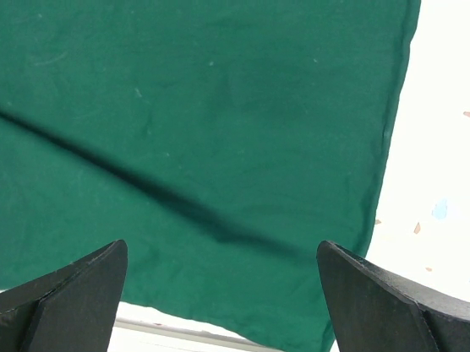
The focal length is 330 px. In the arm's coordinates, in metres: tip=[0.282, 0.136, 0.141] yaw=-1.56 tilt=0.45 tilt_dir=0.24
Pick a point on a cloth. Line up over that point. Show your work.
Cloth: at (211, 134)
Going straight down, the gripper lands at: (241, 161)
Offset right in the picture ≈ -0.023 m
Offset up in the picture ≈ 0.021 m
Picture right, in the arm's axes = (cos(yaw), sin(yaw)) = (cos(-1.56), sin(-1.56)) = (0.011, -1.000)
Picture up, in the arm's axes = (-sin(yaw), cos(yaw)) = (1.000, 0.011)
Move = offset right × picture right + offset up × picture up = -0.023 × (0.011, -1.000) + 0.021 × (1.000, 0.011) = (0.021, 0.023) m
Goal = tip + move = (0.282, 0.136) + (0.021, 0.023) = (0.303, 0.159) m
Distance to move = √(0.021² + 0.023²) = 0.031 m
Already lined up (within 0.02 m)? 0.031 ≥ 0.02, so no
